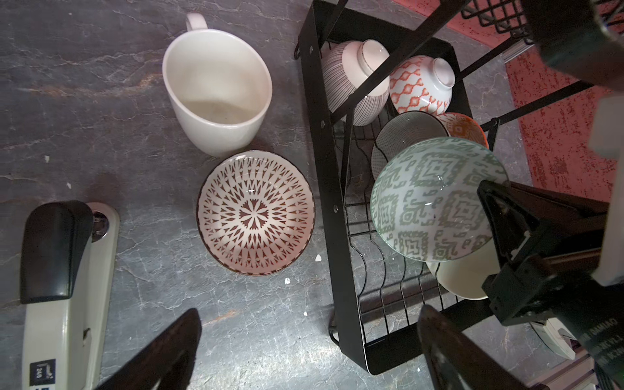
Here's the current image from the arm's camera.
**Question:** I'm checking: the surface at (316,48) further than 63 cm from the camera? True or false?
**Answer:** False

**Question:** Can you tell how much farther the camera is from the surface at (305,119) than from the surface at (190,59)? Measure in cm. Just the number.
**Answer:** 13.5

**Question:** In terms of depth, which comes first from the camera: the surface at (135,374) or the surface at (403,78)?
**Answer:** surface at (135,374)

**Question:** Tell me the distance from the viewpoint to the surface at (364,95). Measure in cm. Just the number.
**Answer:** 20.5

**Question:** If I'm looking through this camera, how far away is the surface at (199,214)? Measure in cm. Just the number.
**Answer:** 19.2

